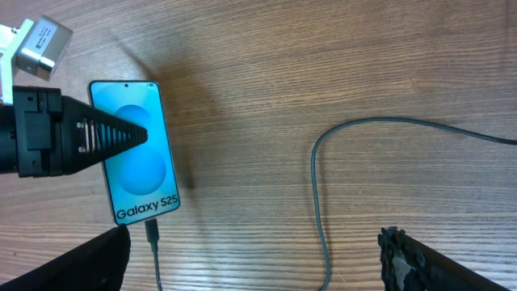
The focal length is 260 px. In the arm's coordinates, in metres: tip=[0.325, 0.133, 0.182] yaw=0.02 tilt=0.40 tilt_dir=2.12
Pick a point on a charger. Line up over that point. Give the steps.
Charger: at (314, 175)
Where the gripper would land: (294, 163)
Error right in the image: about 0.022 m
Error up in the image: about -0.011 m
Image right, in the arm's axes = (cos(yaw), sin(yaw)) = (cos(0.02), sin(0.02)) = (1.000, 0.020)
Image up, in the arm's axes = (-sin(yaw), cos(yaw)) = (-0.020, 1.000)
Move = error right * image right + error up * image up = 0.022 * (1.000, 0.020) + (-0.011) * (-0.020, 1.000) = (0.022, -0.011) m
Target = tip + move = (0.325, 0.133) + (0.022, -0.011) = (0.347, 0.122) m
Distance to move = sqrt(0.022^2 + (-0.011)^2) = 0.025 m
Lined up already (within 0.02 m)? 0.025 >= 0.02, so no
